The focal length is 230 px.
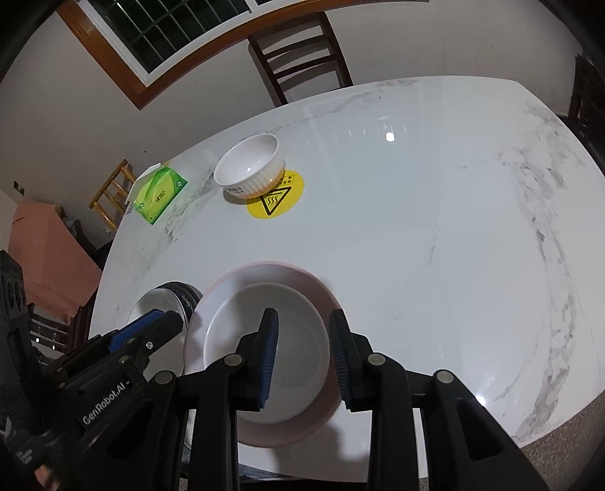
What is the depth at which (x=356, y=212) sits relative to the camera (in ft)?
0.919

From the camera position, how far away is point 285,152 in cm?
39.4

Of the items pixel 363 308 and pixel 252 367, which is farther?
pixel 363 308

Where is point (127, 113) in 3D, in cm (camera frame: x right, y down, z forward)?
(-96.9, -80.0, 83.4)

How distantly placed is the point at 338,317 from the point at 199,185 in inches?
18.34

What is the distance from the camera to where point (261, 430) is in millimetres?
139

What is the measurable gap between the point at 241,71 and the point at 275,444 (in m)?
1.220

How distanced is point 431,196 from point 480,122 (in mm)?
229

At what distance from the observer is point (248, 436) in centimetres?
13.5

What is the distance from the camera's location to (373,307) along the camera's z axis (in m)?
0.223

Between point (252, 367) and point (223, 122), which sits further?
point (223, 122)

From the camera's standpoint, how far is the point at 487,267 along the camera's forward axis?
0.190 meters

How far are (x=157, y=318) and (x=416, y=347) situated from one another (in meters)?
0.223

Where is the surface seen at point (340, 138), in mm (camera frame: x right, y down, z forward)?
(67, -205, 360)

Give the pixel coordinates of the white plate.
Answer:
(303, 363)

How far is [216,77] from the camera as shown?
0.796 metres

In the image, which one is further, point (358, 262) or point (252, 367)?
point (358, 262)

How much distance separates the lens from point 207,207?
1.331ft
